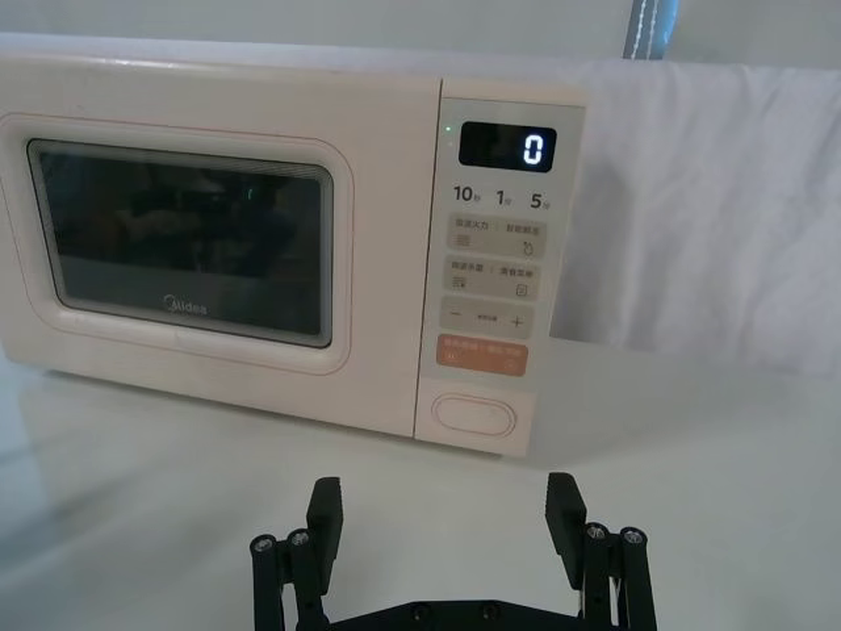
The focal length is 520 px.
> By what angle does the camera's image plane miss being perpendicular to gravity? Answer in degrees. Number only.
67
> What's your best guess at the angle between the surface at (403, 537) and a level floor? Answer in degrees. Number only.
0
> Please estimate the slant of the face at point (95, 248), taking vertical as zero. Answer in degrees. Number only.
1
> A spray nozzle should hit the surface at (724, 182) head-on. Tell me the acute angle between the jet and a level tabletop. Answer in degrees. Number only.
0
